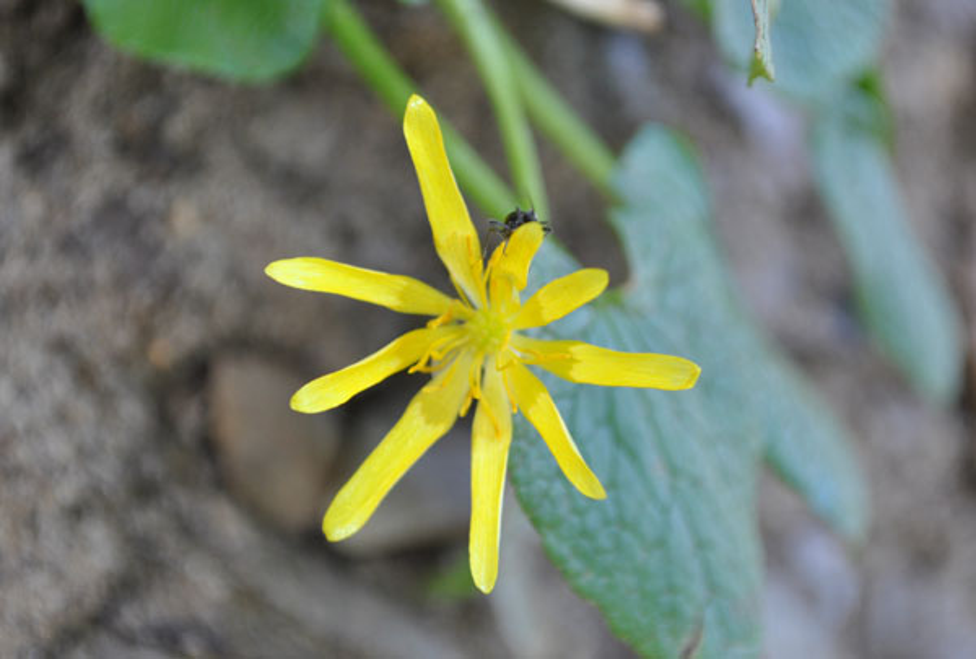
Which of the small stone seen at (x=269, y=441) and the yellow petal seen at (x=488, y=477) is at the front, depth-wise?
The yellow petal.
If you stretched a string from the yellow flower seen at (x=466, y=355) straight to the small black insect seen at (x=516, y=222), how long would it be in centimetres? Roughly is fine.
1 centimeter.
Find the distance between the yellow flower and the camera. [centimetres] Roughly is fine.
8 centimeters.
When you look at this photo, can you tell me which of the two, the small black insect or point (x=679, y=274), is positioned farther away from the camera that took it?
Point (x=679, y=274).
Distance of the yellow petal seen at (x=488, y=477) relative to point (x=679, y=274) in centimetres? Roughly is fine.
3 centimeters.
